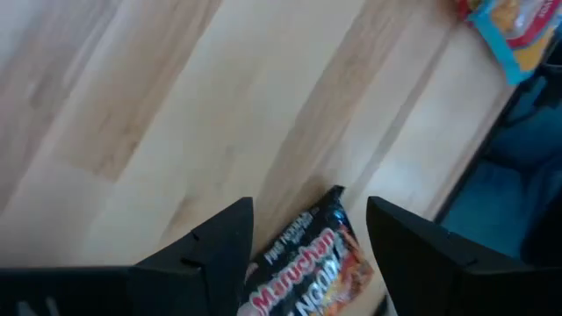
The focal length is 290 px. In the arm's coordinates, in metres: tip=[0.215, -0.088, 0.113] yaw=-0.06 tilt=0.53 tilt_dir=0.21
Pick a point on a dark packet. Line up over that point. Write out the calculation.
Dark packet: at (309, 275)
Spot straight below the gripper: (221, 158)
Gap right in the picture ≈ 0.053 m
Gap up in the picture ≈ -0.091 m
Picture right, in the arm's axes = (cos(yaw), sin(yaw)) = (cos(-0.06), sin(-0.06)) = (0.998, -0.060)
Picture up, in the arm's axes = (-sin(yaw), cos(yaw)) = (0.060, 0.998)
Move = gap right × picture right + gap up × picture up = 0.053 × (0.998, -0.060) + (-0.091) × (0.060, 0.998) = (0.047, -0.094) m
New position = tip + move = (0.215, -0.088) + (0.047, -0.094) = (0.262, -0.182) m
Length of the move = √(0.047² + (-0.094)²) = 0.105 m
Lined up to begin with (within 0.02 m)? 0.105 ≥ 0.02, so no
